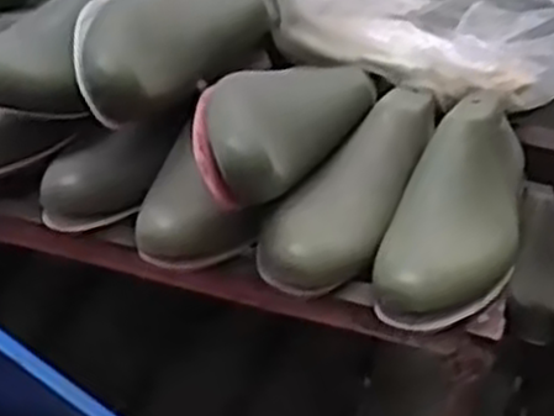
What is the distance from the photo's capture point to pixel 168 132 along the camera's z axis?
2.433 feet

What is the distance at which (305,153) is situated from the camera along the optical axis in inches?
27.83

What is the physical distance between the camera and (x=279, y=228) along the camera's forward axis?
27.29 inches

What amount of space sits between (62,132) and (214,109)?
16.5cm

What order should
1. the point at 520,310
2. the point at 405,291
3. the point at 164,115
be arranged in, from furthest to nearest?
the point at 520,310
the point at 164,115
the point at 405,291

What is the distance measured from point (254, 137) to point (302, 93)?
0.303ft

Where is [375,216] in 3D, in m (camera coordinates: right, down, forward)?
(0.074, 0.006, 0.724)

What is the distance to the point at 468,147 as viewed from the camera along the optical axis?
0.741m

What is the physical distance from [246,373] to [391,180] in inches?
10.33

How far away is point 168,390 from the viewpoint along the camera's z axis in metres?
0.902

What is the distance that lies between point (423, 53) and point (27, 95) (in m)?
0.349

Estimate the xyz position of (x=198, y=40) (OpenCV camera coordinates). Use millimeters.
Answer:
(-62, -132, 748)

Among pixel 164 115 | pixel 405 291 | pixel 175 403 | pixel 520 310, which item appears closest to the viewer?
pixel 405 291

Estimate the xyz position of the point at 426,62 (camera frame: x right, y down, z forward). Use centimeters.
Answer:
(13.2, -12.9, 85.6)

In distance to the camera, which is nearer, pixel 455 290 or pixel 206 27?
pixel 455 290

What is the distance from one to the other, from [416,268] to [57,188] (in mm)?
282

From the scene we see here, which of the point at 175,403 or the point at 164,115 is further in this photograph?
the point at 175,403

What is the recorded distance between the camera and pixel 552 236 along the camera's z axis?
1.094 m

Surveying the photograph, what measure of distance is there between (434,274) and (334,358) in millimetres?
286

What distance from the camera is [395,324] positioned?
67.7cm

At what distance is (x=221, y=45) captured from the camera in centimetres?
77.7

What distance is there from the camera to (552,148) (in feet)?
2.965

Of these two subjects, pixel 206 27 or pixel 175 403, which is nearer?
pixel 206 27
